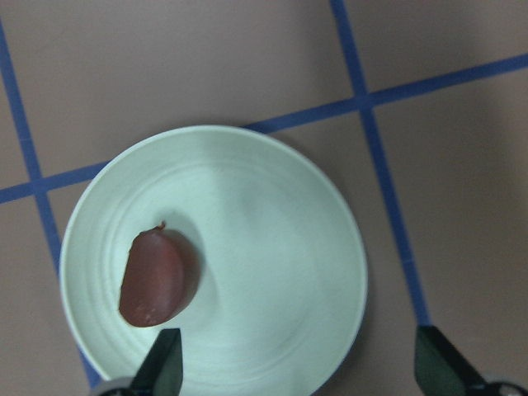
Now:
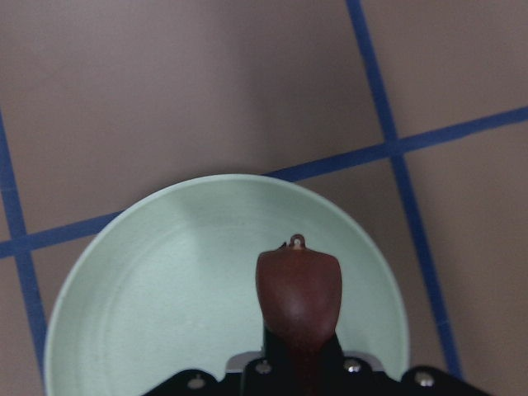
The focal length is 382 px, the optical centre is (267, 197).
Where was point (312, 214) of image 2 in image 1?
[282, 162]
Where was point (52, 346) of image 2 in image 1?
[65, 267]
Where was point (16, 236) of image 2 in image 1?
[34, 178]
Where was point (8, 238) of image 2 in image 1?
[28, 180]
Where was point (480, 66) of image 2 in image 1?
[456, 17]
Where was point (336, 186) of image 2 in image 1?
[308, 136]
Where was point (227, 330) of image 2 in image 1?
[210, 260]
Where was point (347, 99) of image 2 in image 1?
[321, 54]
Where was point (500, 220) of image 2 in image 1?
[464, 169]
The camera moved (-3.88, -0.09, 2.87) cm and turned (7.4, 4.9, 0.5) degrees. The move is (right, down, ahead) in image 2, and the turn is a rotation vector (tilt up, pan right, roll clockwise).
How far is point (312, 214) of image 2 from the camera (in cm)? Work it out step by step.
In image 1: (282, 162)
Lens distortion: small
Without the rotation = (282, 162) rotated by (-7.4, -4.9, -0.5) degrees = (249, 211)
Shift in x = 249 − 312 = -63 px
Pixels from centre = 249 − 267 = -18 px
Depth = (focal length × move right − pixels from centre × move ahead) / shift = (382 × (-3.88) − (-18) × 2.87) / (-63) = (-1482.16 − (-51.66)) / (-63) = -1430.5 / (-63) = 22.7 cm
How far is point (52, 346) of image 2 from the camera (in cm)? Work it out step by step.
In image 1: (65, 267)
Lens distortion: small
Without the rotation = (65, 267) rotated by (-7.4, -4.9, -0.5) degrees = (14, 327)
Shift in x = 14 − 52 = -38 px
Pixels from centre = 14 − 267 = -253 px
Depth = (focal length × move right − pixels from centre × move ahead) / shift = (382 × (-3.88) − (-253) × 2.87) / (-38) = (-1482.16 − (-726.11)) / (-38) = -756.05 / (-38) = 19.9 cm
